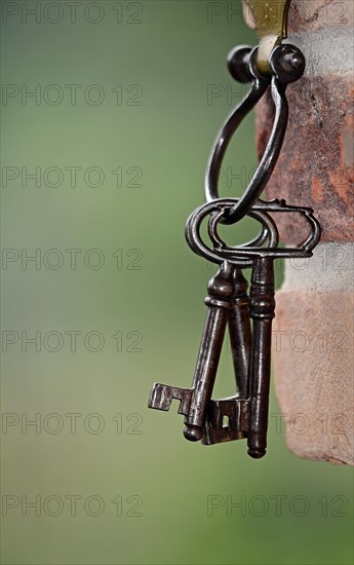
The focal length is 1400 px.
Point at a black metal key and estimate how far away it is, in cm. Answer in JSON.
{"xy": [204, 361], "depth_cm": 48.2}
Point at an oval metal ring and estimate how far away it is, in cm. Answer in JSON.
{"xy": [273, 139], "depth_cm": 46.7}
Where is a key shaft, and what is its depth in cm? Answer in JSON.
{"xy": [260, 353], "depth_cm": 48.0}
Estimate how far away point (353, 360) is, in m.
0.482
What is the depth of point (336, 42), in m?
0.466
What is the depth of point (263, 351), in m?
0.481
